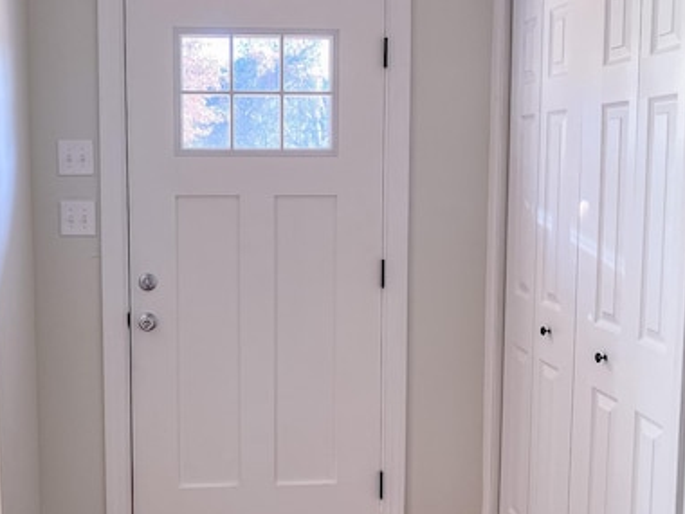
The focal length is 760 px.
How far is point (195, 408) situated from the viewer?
2.69 metres

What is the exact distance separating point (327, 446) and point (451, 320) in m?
0.64

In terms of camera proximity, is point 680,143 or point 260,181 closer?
point 680,143

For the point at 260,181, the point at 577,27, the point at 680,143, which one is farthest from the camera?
the point at 260,181

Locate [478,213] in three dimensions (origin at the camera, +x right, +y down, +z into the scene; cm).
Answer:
(48, -15, 278)

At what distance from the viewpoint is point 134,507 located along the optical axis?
2.69 m

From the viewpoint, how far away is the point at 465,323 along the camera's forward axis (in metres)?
2.81

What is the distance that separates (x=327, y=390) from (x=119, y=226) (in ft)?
3.09

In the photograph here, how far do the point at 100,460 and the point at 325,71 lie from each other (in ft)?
5.22

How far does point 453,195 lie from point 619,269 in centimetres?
86

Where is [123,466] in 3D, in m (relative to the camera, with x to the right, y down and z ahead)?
(-0.78, 0.74, 2.65)

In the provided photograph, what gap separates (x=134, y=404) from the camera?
265 centimetres

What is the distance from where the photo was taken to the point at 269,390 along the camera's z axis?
2.73 meters

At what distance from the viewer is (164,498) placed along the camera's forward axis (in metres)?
2.70

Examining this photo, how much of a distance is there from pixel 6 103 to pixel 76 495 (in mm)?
1380

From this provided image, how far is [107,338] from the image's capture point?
103 inches

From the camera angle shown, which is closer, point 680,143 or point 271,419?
point 680,143

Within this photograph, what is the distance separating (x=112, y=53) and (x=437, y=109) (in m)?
1.14

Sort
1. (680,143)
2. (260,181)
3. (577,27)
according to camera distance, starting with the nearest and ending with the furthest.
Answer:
1. (680,143)
2. (577,27)
3. (260,181)

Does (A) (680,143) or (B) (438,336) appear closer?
(A) (680,143)

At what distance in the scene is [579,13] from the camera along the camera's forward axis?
220cm

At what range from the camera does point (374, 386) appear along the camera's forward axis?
2.78 metres

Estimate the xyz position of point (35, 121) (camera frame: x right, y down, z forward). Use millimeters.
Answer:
(-1045, -460, 2515)
